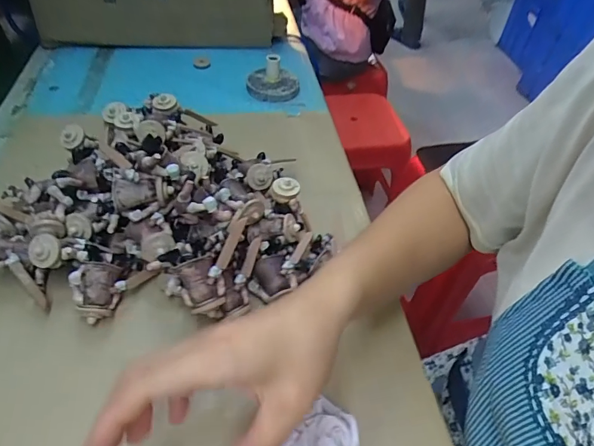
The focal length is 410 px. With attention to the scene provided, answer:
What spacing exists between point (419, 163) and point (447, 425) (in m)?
0.73

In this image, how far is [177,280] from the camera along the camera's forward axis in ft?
1.06

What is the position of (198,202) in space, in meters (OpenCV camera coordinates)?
(-0.080, -0.017, 0.334)

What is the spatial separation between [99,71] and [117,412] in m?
0.60

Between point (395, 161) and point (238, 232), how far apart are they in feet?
3.36

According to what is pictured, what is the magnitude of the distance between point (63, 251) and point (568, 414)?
361 millimetres

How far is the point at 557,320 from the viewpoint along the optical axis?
0.739ft

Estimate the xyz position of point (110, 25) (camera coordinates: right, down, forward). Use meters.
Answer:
(-0.335, -0.354, 0.740)

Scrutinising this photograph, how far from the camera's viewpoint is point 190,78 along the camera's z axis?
665 millimetres

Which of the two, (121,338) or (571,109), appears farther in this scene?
(121,338)

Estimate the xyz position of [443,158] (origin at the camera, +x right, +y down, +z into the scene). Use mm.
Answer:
(364, -160, 1025)

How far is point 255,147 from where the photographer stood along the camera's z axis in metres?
0.65

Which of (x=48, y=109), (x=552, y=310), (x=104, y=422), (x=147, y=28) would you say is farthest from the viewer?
(x=147, y=28)

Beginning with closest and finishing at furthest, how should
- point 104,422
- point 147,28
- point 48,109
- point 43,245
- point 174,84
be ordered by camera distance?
1. point 104,422
2. point 43,245
3. point 48,109
4. point 174,84
5. point 147,28

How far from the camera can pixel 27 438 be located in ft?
0.92

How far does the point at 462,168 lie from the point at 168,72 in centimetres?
49.4

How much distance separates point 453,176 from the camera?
36.0cm

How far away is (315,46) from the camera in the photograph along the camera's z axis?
4.589 ft

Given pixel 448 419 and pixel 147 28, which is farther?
pixel 147 28

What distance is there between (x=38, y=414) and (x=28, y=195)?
0.619ft

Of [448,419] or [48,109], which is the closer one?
[448,419]

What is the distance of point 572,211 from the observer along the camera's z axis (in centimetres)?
23.4

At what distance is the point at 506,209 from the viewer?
0.31 m
